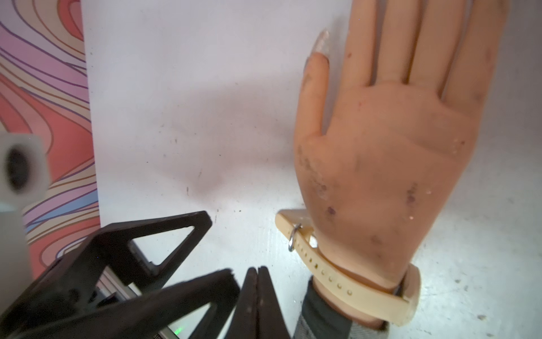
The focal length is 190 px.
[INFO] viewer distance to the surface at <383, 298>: 4.0 inches
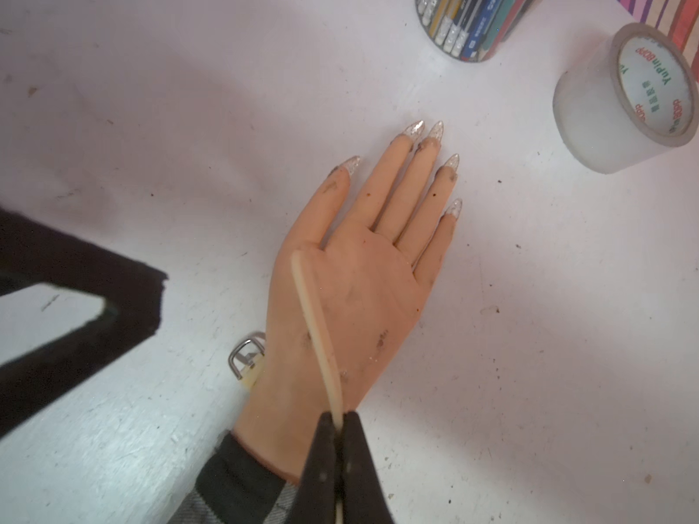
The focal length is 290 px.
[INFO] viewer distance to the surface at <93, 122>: 6.4 inches
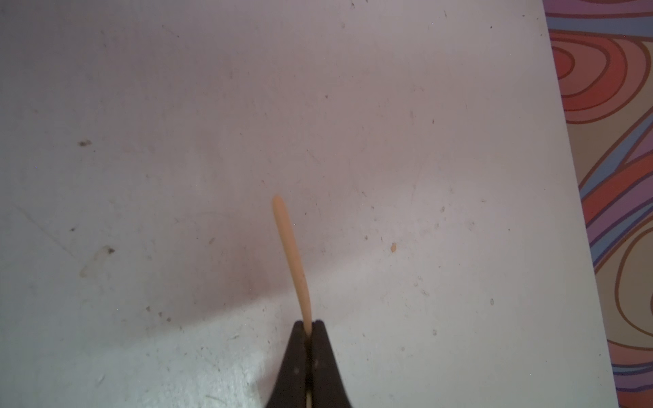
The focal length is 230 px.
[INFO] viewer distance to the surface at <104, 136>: 4.6 inches
